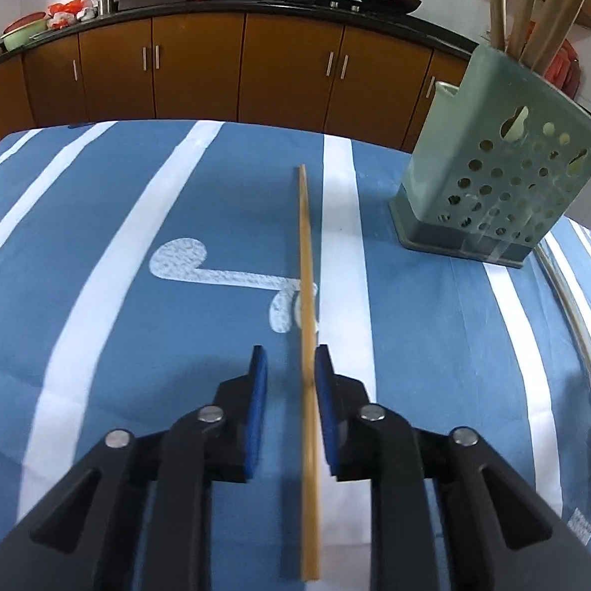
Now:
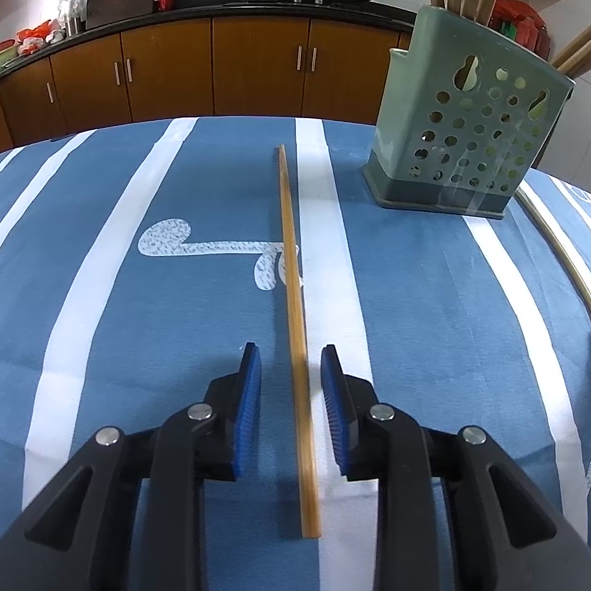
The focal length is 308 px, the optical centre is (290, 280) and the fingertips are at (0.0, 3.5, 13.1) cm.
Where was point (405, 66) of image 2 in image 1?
[451, 105]
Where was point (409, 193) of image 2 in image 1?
[434, 237]
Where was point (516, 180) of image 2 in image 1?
[542, 232]
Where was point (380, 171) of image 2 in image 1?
[408, 209]
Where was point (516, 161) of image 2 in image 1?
[545, 215]
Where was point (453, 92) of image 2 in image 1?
[497, 142]
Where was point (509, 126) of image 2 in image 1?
[546, 180]
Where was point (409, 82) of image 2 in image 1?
[454, 123]
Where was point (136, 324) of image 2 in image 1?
[144, 353]
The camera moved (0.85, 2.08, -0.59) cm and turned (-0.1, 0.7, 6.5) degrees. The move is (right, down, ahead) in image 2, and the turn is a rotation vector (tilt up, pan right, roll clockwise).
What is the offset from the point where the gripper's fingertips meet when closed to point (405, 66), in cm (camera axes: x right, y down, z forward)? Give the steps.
In image 1: (451, 105)
Lens distortion: too large to triangulate
Estimated depth ≈ 14.5 cm
Right of the camera ≈ 7.0 cm
Down from the camera ≈ -13.1 cm
Offset = (right, down, depth) − fingertips = (7.0, -13.1, 14.5) − (0.0, 3.5, 13.1) = (7.0, -16.6, 1.4) cm
If I closed now, would that point be between the fingertips? no
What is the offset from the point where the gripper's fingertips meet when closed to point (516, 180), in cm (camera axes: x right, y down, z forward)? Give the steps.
In image 1: (542, 232)
Lens distortion: too large to triangulate
Estimated depth ≈ 19.2 cm
Right of the camera ≈ 18.5 cm
Down from the camera ≈ -8.2 cm
Offset = (right, down, depth) − fingertips = (18.5, -8.2, 19.2) − (0.0, 3.5, 13.1) = (18.5, -11.7, 6.1) cm
If I closed now, would that point be between the fingertips? no
